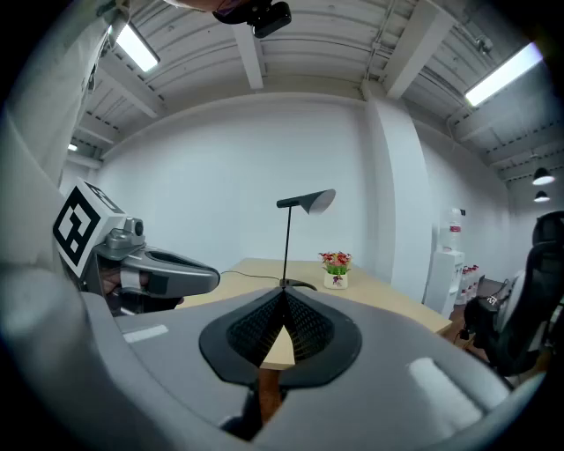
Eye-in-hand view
Estimate depth: the spot at pixel column 278, row 251.

Relative to the camera, the spot at pixel column 278, row 251 sits at a depth of 118 cm.

dist the spot at pixel column 189, row 198 to the spot at pixel column 222, row 174?

From the spot at pixel column 189, row 198 to the spot at pixel column 222, row 174 it is 45 cm.

Estimate the distance from the camera to the spot at pixel column 189, row 198.

Looking through the camera, the spot at pixel column 189, row 198 is about 125 cm away.

how about the spot at pixel column 195, row 117, is it farther than 70 cm from the camera

Yes.

